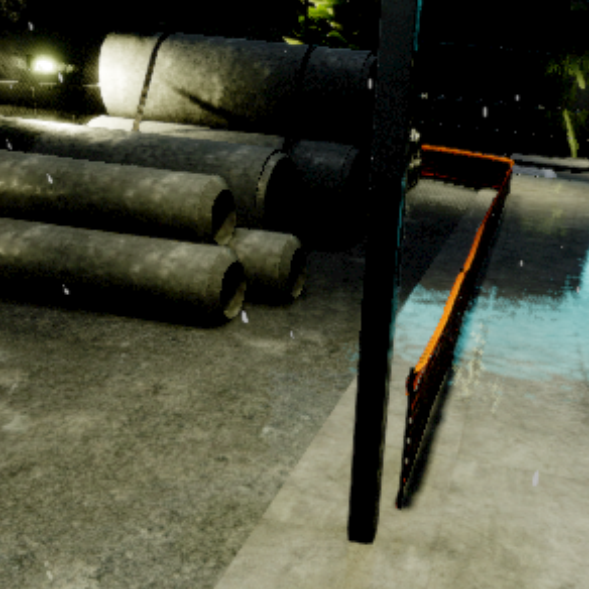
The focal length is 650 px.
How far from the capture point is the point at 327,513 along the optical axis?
4.61m

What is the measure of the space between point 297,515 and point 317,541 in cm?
33

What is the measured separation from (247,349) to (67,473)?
2886mm

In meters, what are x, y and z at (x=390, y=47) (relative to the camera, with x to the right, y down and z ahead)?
(0.51, -1.25, 3.38)

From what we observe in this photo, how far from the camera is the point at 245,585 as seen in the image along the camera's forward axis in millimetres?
3943

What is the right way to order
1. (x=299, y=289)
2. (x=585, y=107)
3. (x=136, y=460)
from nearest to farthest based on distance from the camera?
1. (x=136, y=460)
2. (x=299, y=289)
3. (x=585, y=107)

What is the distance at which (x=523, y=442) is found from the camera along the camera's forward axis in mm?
5547

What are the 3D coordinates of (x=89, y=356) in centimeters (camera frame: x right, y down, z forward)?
(-218, 72, 770)

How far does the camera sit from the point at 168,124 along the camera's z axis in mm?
14418

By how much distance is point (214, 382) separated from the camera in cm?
707

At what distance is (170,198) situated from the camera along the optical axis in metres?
8.89

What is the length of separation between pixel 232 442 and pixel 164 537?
134 cm

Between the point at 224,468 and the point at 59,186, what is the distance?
5394mm

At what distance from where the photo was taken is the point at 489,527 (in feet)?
14.4

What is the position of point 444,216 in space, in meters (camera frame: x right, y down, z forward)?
(4.15, -2.08, 17.36)

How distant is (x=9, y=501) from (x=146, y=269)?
395 centimetres

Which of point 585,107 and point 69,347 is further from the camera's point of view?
point 585,107

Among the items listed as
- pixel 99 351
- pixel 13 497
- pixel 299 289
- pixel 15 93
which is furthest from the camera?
pixel 15 93

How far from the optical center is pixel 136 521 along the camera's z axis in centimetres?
482

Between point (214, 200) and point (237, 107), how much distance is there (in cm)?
494

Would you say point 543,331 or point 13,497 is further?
point 543,331

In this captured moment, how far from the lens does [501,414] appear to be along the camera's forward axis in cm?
608
